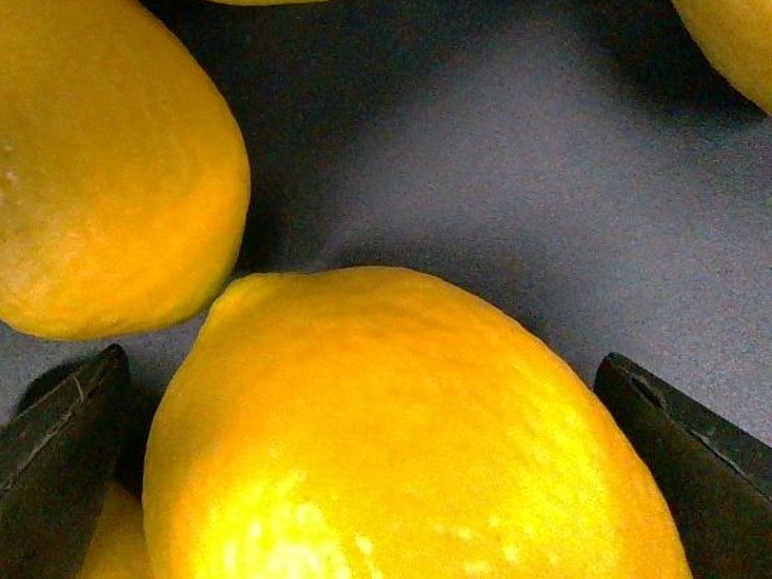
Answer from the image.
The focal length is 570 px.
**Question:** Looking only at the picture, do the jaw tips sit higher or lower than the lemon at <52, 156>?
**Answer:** lower

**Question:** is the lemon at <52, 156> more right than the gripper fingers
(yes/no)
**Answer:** no

